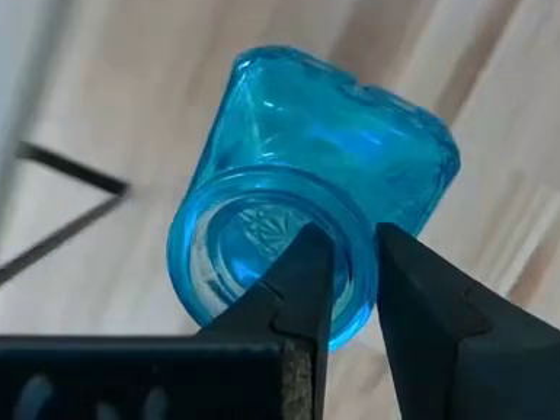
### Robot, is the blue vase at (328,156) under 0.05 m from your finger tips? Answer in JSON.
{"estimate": true}

